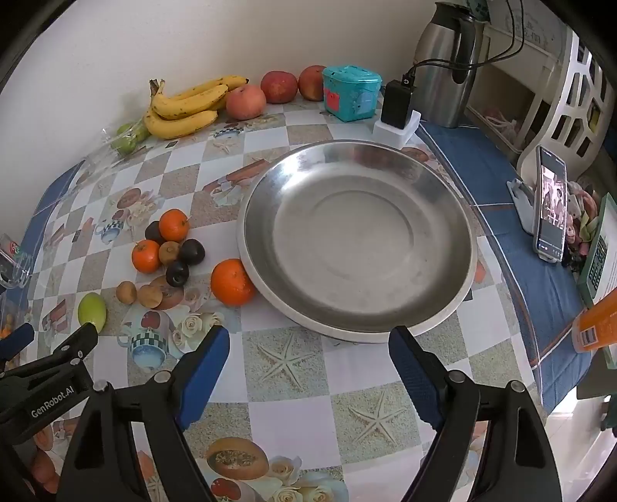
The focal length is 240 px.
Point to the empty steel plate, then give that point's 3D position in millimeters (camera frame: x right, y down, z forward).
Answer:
(357, 239), at (50, -25, 231)

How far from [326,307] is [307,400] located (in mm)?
80

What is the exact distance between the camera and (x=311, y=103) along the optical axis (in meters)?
0.378

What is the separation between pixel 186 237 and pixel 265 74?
368 mm

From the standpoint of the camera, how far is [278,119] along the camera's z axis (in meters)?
0.346

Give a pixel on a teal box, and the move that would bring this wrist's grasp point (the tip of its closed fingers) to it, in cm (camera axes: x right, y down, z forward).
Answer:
(352,93), offset (6.7, -29.8, 15.6)

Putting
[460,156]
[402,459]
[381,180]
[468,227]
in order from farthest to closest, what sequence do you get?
[460,156]
[381,180]
[468,227]
[402,459]

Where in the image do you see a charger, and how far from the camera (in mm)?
(396, 106), 252 mm

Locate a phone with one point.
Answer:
(550, 205)

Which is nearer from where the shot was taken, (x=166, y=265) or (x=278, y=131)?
(x=166, y=265)

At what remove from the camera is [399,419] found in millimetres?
151

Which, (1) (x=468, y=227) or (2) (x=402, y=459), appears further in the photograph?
(1) (x=468, y=227)

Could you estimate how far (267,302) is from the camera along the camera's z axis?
0.204 m

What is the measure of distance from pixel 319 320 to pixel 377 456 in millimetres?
126

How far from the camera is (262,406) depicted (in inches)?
6.39

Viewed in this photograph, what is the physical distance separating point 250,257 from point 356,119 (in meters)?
0.310

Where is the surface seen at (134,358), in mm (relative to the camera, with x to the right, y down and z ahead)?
(-173, 93, 177)

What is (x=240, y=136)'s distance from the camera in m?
0.325

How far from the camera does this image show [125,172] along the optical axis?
316 mm

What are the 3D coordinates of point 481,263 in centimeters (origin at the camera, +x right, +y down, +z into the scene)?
(19.3, -0.2, 21.1)

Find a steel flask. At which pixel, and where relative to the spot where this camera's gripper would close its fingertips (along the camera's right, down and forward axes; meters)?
[437, 90], offset (0.243, -0.365, 0.173)

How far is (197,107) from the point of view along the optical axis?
0.316 meters
